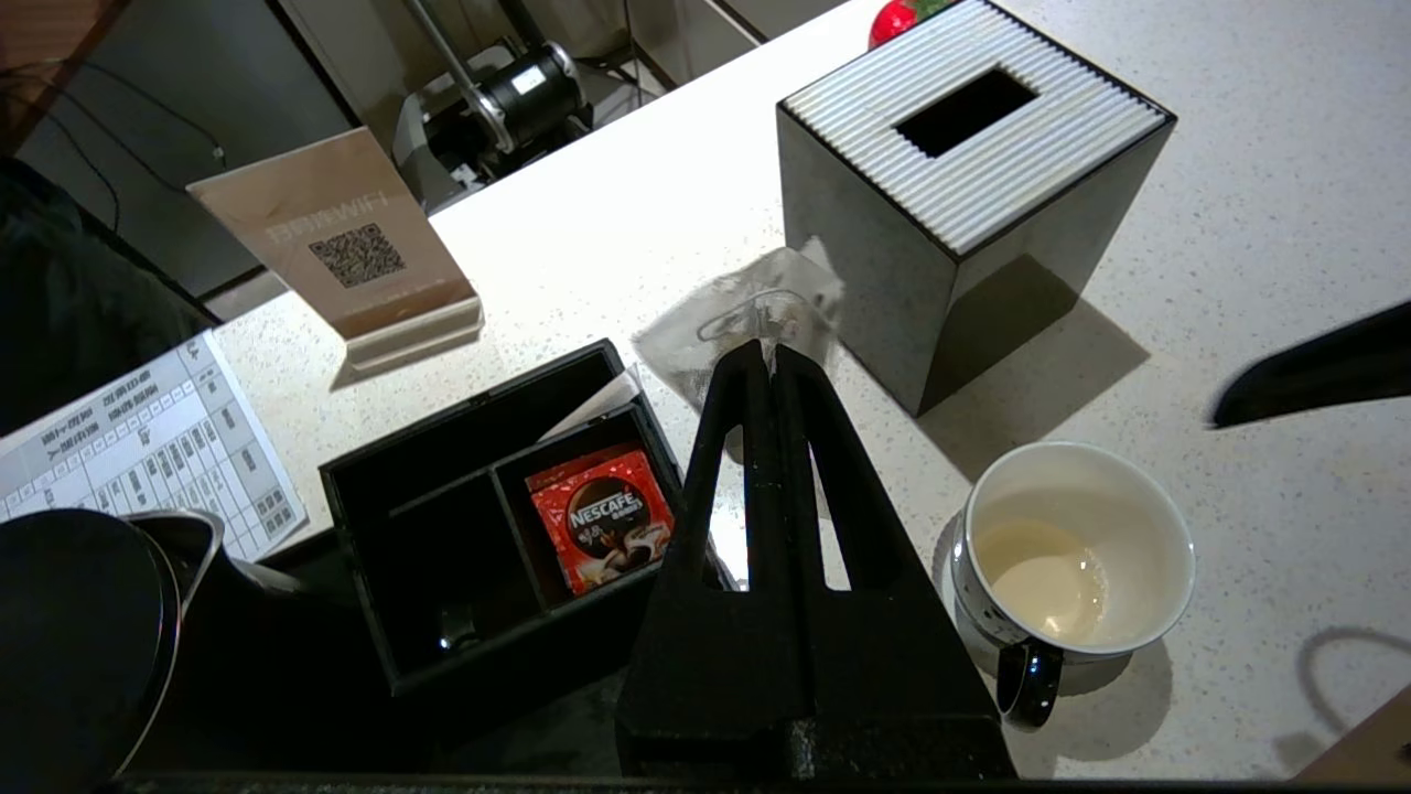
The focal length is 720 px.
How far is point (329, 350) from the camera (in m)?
0.514
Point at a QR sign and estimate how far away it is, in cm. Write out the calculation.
Location: (359, 257)
Opposite edges: (326, 266), (390, 245)
Size in pixels = √((390 - 326)² + (266 - 245)²) = 67 px
Actual size ≈ 4.2 cm
Depth = focal length × actual size / size in pixels = 720 × 4.2 / 67 = 45.1 cm
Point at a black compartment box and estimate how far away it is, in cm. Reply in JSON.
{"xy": [516, 652], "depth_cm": 34.7}
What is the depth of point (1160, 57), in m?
0.561
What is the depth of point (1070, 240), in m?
0.359
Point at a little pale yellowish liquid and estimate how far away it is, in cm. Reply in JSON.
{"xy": [1041, 571], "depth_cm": 37.1}
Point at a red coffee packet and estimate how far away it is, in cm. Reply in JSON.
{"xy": [604, 511], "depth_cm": 38.0}
